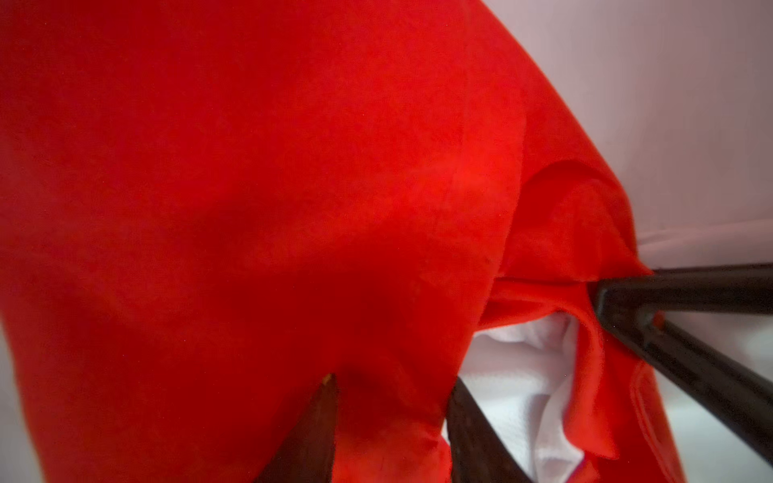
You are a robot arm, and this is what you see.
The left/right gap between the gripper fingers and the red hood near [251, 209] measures 0.05 meters to the left.
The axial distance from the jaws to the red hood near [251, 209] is 0.03 meters.
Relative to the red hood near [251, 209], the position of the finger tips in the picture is lower.
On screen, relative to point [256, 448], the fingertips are higher.
